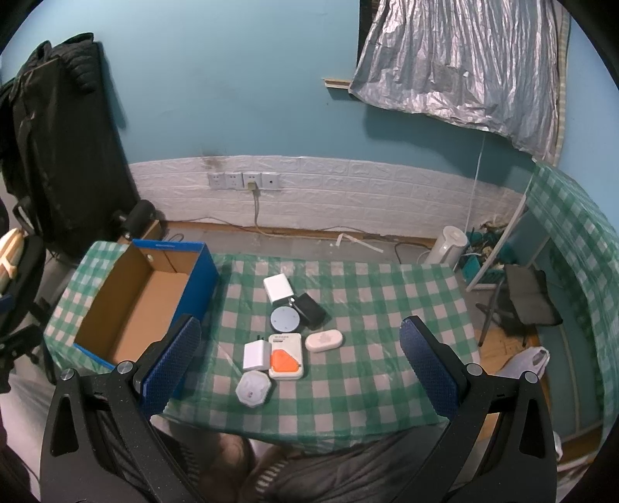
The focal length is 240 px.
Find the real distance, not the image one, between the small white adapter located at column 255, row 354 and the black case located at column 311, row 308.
143mm
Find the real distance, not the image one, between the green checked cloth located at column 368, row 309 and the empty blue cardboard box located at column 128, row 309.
575mm
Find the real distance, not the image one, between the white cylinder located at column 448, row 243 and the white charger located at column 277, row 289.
707mm
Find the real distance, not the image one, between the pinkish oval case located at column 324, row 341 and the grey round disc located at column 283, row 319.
91mm
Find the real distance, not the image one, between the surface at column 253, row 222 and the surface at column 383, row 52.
952mm
